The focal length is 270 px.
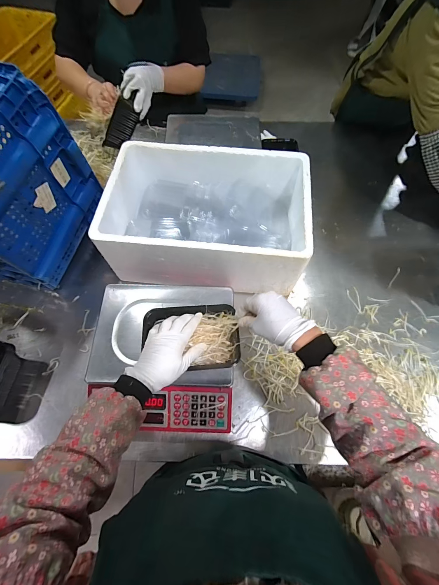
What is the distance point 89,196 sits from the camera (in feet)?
2.464

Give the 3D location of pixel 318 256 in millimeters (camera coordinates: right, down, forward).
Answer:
(288, -105, 788)

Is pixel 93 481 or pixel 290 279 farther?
pixel 290 279

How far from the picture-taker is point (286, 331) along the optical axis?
0.393 metres

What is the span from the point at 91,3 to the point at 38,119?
22.59 inches

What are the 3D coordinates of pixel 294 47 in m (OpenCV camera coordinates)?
(0.556, -1.821, 2.008)

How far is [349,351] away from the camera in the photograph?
1.197 feet

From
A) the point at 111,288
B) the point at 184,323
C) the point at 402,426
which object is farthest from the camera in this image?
the point at 111,288

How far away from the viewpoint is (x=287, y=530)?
0.254 m

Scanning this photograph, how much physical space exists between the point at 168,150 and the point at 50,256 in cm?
40.1

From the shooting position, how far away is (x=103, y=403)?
37.9 cm

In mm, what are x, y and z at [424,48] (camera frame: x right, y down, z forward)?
(455, -541, 599)

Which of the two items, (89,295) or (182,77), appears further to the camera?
(182,77)

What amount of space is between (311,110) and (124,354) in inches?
99.40

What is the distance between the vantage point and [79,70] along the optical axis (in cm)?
86.8

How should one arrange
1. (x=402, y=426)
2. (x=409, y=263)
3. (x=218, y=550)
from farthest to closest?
(x=409, y=263) > (x=402, y=426) > (x=218, y=550)

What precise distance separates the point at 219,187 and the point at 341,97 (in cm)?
71.3

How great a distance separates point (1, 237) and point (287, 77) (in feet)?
8.034

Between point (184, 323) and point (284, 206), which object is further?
point (284, 206)

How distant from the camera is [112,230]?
25.39 inches

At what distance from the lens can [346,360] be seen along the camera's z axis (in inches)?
13.86

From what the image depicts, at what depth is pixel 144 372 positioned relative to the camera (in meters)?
0.426

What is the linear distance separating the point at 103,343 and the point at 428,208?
1.046 meters
